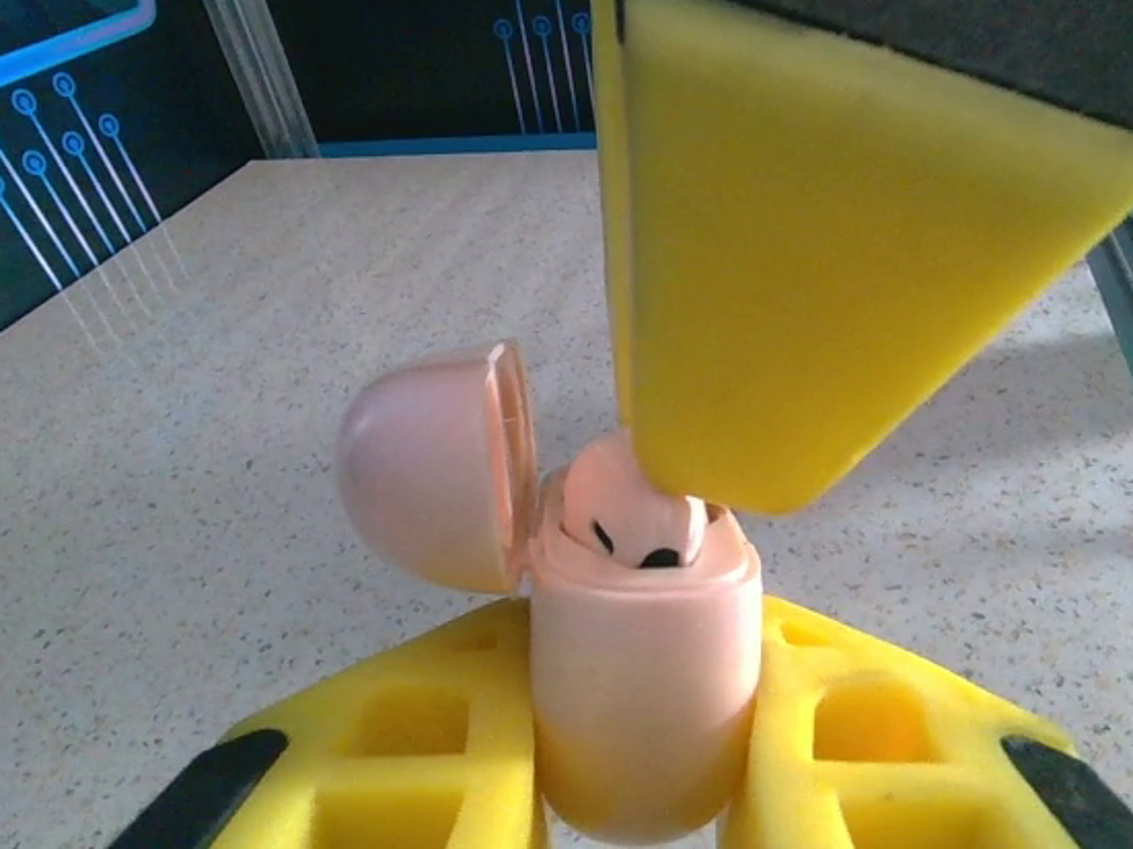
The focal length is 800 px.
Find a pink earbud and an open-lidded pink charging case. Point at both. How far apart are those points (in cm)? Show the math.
Pink earbud: pixel (622, 519), depth ~ 6.7 cm
Open-lidded pink charging case: pixel (644, 654), depth ~ 6.1 cm
Difference across the image ~ 0.9 cm
Depth difference = 6.7 - 6.1 = 0.6 cm
Total distance = sqrt(difference across the image**2 + depth difference**2) = sqrt(0.9**2 + 0.6**2) = 1.1 cm
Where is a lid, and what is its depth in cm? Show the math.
Pixel: (434, 447)
Edges: (436, 356), (436, 582)
Size in the image = 582 - 356 = 226 px
Actual size ~ 1.9 cm
Depth = focal length * actual size / size in the image = 800 * 1.9 / 226 = 6.7 cm
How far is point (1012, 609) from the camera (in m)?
0.281
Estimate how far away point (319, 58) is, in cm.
76.8
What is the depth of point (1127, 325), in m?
0.424
